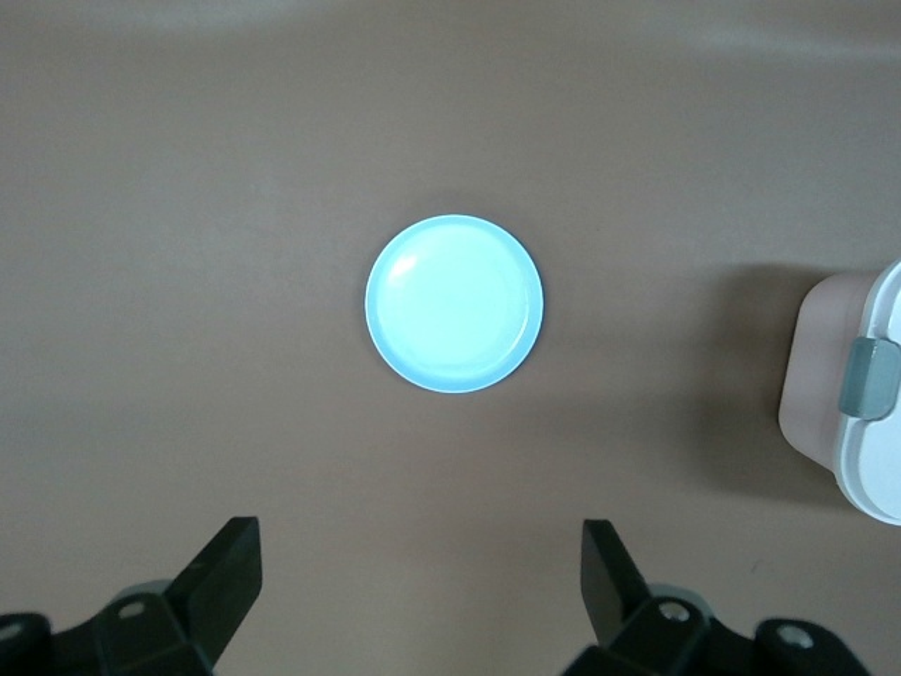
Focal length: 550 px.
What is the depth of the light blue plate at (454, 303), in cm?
57.8
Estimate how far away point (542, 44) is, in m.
0.560
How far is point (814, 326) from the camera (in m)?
0.535
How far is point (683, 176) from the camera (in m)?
0.573
